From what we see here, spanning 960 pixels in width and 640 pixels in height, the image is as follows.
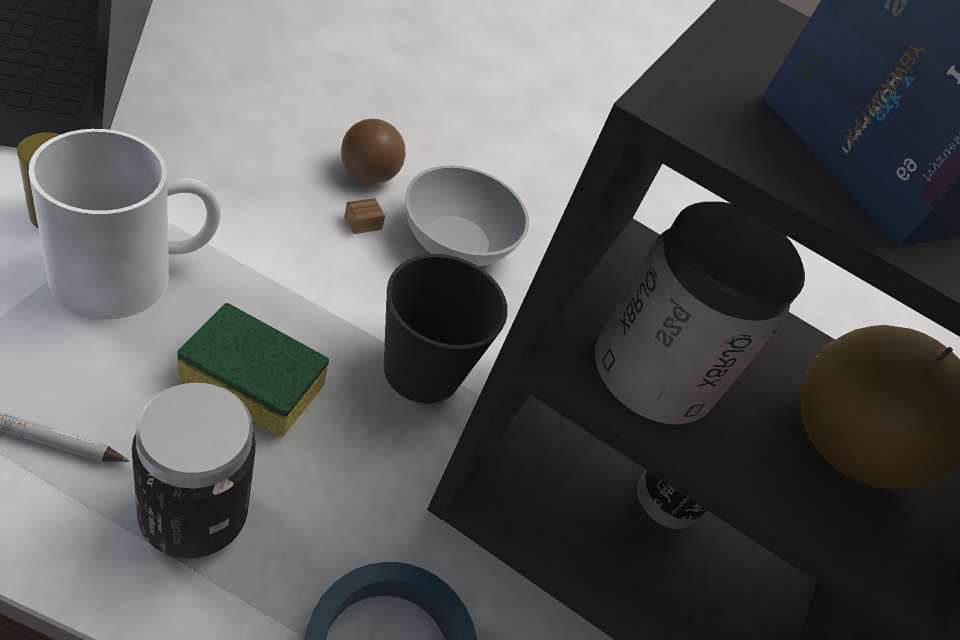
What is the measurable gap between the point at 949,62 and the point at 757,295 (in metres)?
0.119

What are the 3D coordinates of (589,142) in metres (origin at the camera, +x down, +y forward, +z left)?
(-0.187, 0.889, -0.116)

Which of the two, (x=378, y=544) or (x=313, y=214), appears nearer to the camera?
(x=378, y=544)

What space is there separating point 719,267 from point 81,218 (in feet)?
1.259

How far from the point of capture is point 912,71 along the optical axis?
0.293 metres

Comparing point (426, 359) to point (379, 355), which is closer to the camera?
point (426, 359)

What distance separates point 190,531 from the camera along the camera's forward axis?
0.471m

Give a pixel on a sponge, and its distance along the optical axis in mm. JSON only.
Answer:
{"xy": [254, 366], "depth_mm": 563}

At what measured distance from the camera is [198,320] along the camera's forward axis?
24.17 inches

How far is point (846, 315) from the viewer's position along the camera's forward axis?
0.817 meters

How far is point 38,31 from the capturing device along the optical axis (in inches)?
29.61

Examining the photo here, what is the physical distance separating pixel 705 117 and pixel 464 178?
429 mm

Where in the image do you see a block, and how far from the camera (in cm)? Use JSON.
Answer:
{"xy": [364, 216], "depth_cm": 70.1}

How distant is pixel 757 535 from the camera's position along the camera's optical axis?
418 millimetres

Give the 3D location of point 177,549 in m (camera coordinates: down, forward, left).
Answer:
(0.133, 0.488, 0.175)

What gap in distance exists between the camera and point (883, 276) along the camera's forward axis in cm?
30.6

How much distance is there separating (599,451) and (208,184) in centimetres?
38.8

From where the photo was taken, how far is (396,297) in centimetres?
59.8

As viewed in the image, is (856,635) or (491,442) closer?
(856,635)
